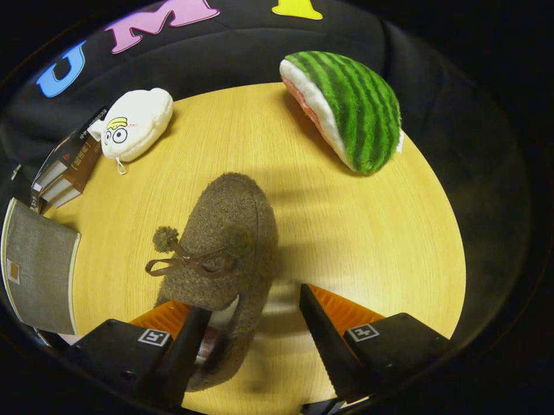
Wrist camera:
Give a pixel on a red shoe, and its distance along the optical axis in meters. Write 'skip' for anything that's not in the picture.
skip
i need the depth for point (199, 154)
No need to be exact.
About 0.27m.
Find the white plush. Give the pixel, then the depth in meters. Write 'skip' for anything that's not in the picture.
(135, 124), 0.24m
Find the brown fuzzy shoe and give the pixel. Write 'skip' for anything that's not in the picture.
(228, 254)
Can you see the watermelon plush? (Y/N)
Y.
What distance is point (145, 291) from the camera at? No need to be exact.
About 0.16m.
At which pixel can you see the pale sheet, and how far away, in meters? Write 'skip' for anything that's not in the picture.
skip
